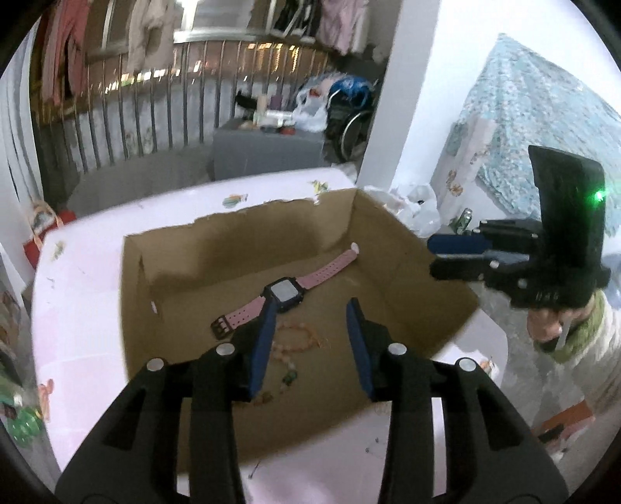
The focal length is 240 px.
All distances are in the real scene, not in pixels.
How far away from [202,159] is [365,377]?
197.0 centimetres

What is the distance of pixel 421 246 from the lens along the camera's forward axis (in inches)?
10.12

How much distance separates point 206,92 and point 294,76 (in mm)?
845

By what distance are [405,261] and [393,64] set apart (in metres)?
1.340

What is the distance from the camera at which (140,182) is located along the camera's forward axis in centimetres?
132.8

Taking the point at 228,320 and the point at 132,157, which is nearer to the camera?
the point at 228,320

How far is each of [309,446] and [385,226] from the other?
10.78 inches

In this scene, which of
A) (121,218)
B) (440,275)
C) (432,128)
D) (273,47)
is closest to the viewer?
(440,275)

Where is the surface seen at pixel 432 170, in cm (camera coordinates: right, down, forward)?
(84.2, -54.0, 146.2)

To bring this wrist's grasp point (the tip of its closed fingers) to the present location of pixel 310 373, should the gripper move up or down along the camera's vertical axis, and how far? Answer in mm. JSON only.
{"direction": "down", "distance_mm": 101}

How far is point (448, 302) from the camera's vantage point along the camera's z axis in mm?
227

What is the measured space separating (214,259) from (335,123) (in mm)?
1591

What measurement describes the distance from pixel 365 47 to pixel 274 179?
6.158 ft

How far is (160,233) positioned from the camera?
8.01 inches

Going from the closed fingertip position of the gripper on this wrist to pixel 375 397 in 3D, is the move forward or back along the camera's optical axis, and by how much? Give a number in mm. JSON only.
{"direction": "back", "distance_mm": 64}

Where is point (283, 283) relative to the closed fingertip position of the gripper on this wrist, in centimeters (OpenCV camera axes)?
(-3.6, 1.2, 17.1)

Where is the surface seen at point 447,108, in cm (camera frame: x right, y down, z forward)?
(85.0, -87.2, 113.0)

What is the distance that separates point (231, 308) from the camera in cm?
27.6

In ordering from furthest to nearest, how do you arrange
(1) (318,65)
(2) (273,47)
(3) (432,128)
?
1. (1) (318,65)
2. (2) (273,47)
3. (3) (432,128)

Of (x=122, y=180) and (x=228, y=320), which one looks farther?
(x=122, y=180)

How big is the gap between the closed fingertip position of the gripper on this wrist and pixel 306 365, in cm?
14.3

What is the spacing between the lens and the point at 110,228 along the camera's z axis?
0.337 meters

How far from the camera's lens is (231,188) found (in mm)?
481

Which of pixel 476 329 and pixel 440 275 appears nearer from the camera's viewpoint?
pixel 440 275

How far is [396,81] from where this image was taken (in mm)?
1048

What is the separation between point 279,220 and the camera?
27.8 centimetres

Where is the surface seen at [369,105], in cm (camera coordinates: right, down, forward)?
(39.7, -99.1, 141.6)
